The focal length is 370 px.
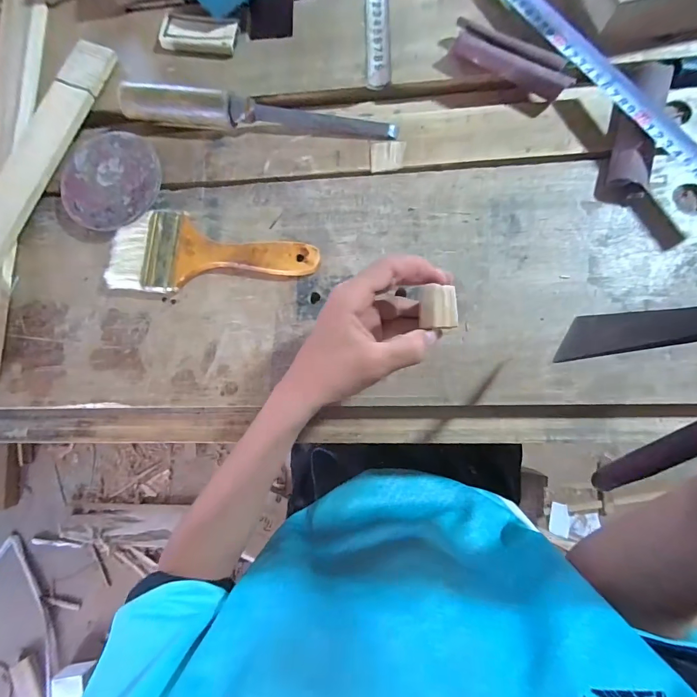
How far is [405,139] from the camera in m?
0.329

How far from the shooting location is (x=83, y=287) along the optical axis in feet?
1.101

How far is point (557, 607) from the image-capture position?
215 millimetres

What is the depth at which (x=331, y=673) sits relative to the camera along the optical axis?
179mm

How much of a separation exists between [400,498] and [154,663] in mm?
219

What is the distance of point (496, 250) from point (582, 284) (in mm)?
72

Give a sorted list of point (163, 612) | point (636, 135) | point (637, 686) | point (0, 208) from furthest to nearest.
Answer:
1. point (0, 208)
2. point (636, 135)
3. point (163, 612)
4. point (637, 686)

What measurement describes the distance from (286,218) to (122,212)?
0.482 feet

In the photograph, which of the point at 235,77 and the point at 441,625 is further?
the point at 235,77

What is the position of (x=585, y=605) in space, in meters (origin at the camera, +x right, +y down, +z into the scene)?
(0.142, 0.154, 0.221)

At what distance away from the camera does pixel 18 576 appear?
1215mm

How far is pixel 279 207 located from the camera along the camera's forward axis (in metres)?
0.333

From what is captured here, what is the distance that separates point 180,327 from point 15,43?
1.180 ft

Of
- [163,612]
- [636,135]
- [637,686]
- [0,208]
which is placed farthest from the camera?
[0,208]

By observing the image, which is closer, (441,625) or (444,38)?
(441,625)

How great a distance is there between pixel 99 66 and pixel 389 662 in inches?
21.16

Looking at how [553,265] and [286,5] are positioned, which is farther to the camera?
[286,5]

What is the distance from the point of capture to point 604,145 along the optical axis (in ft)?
1.013

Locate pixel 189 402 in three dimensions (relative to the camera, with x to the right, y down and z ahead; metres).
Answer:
(-0.135, 0.046, 0.313)

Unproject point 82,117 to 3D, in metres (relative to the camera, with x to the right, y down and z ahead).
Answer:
(-0.259, -0.225, 0.359)

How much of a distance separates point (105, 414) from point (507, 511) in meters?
0.384

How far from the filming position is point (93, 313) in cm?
33.3

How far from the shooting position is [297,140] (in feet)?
1.120
